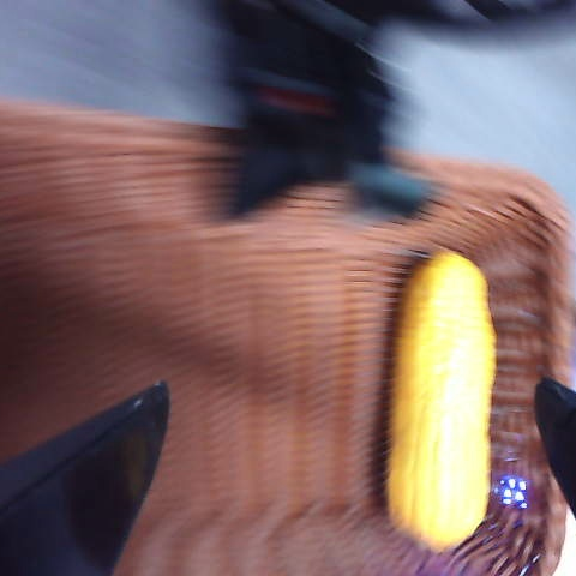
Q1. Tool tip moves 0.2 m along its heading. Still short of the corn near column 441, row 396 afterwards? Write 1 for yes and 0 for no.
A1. 0

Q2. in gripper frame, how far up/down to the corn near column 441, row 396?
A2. Down by 0.071 m.

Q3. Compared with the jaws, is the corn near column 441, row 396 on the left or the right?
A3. Right.

